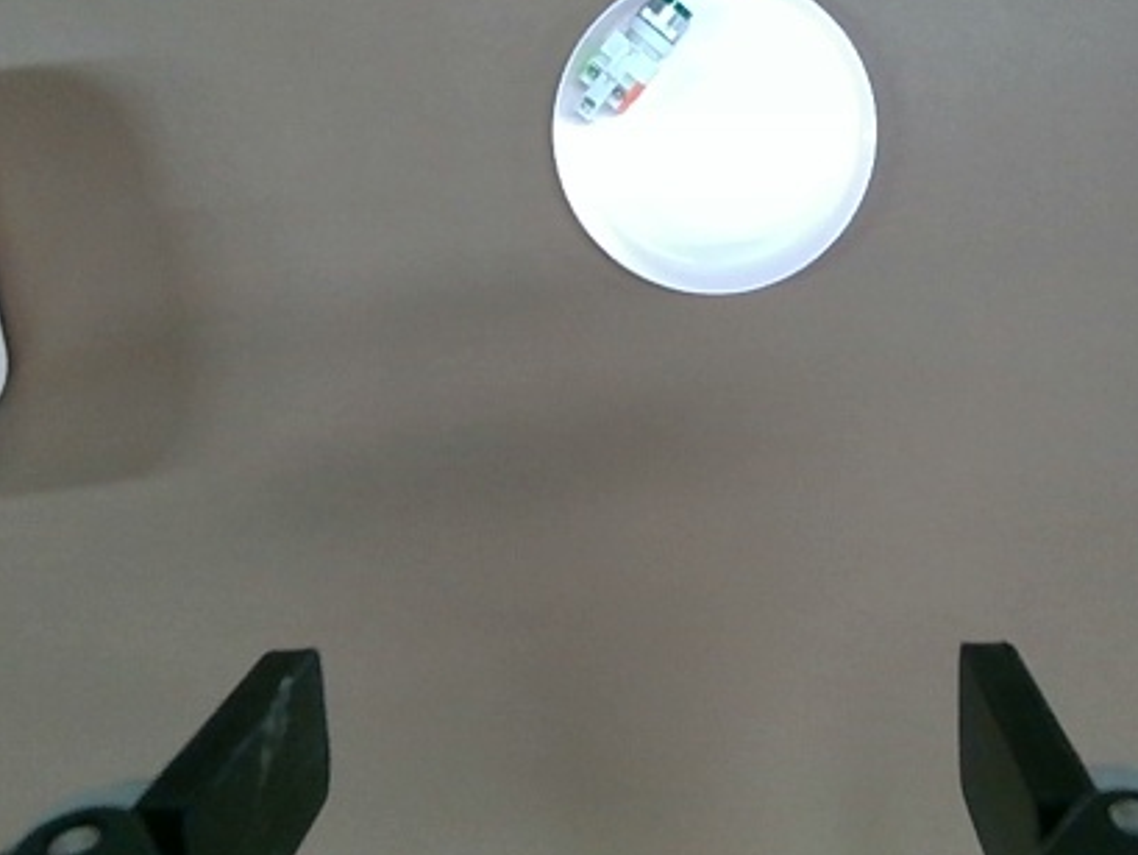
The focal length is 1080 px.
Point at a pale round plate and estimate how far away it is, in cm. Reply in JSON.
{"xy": [722, 185], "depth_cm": 63.0}
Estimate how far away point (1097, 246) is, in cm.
63.2
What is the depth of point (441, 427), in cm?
65.9
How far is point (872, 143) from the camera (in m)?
0.613
